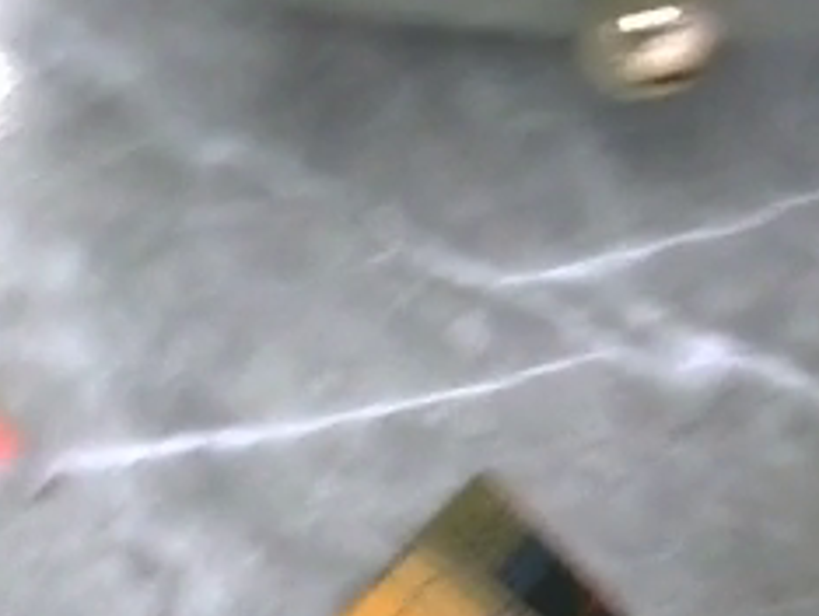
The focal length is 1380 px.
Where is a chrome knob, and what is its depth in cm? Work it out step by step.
Pixel: (652, 33)
Edges: (577, 45), (720, 27)
Size in pixels = sqrt((720 - 577)^2 + (45 - 27)^2) = 144 px
Physical size: about 2.4 cm
Depth = focal length * physical size / size in pixels = 1380 * 2.4 / 144 = 23.0 cm
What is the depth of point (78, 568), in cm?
28.3
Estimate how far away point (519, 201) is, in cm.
29.7
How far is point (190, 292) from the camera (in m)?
0.283
